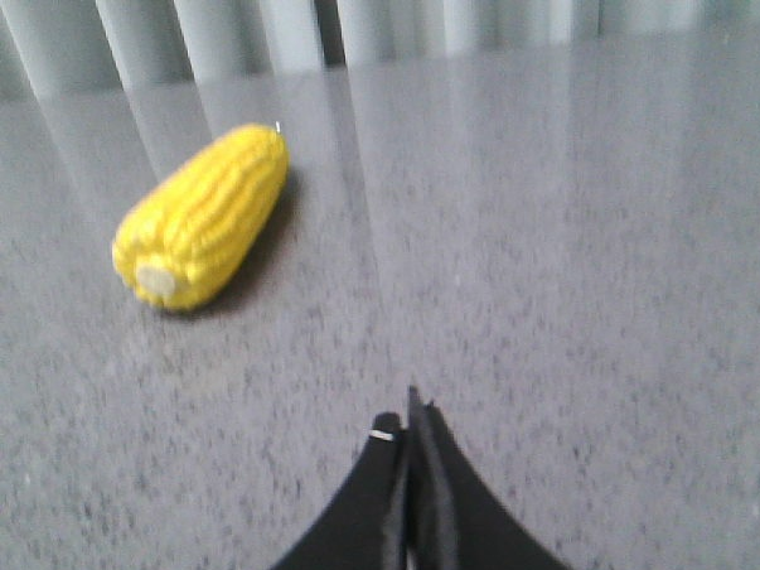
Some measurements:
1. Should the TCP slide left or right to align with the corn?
left
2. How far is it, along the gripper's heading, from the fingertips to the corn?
17.2 centimetres
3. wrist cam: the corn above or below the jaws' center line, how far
up by 0.3 centimetres
